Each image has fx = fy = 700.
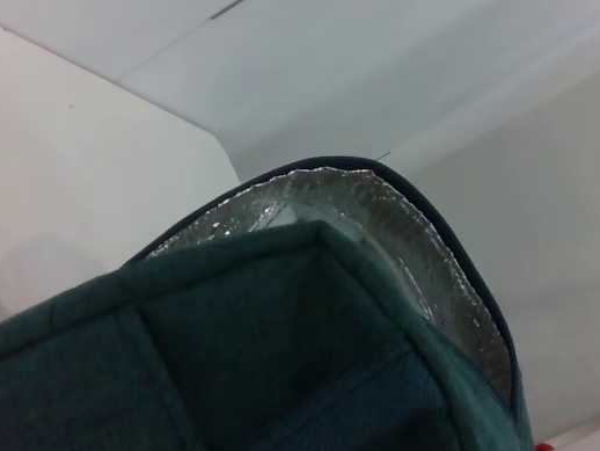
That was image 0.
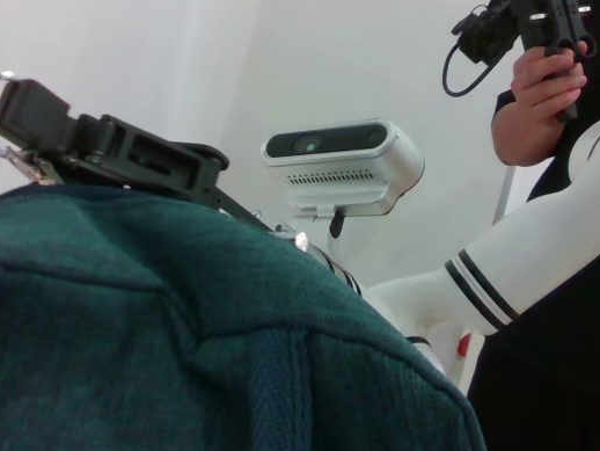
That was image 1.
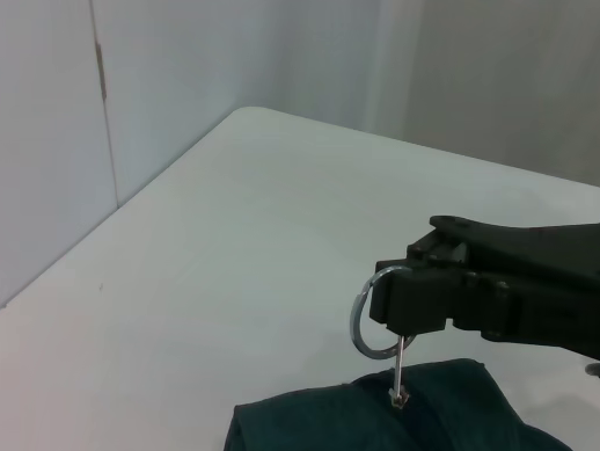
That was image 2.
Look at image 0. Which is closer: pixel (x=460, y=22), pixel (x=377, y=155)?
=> pixel (x=460, y=22)
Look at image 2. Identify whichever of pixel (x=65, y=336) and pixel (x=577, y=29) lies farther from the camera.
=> pixel (x=577, y=29)
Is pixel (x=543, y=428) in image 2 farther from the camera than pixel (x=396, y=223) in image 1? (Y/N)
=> N
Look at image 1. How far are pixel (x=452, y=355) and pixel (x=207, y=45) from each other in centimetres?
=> ~77.8 cm
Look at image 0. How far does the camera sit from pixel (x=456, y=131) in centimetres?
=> ~128.5 cm
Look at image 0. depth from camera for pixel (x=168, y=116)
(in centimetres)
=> ~68.2 cm
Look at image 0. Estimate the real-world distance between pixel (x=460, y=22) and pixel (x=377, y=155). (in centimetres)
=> ~39.6 cm
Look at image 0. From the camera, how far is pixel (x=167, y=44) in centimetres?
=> ~57.0 cm
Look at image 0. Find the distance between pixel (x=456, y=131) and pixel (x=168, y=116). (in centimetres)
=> ~73.4 cm
